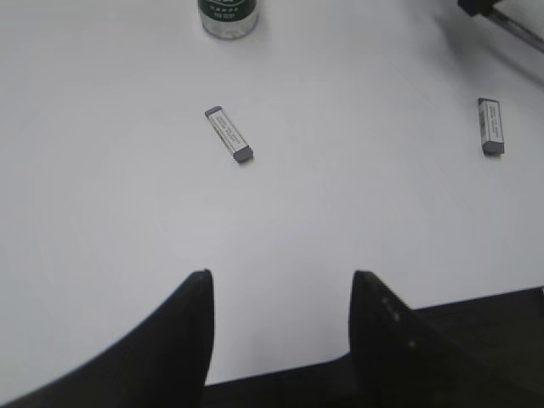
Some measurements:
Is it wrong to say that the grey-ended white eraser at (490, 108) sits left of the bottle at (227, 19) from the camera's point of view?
yes

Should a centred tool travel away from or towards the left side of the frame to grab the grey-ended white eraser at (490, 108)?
away from

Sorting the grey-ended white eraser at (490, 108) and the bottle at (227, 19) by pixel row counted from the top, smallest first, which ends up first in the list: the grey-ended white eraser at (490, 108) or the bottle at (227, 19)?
the bottle

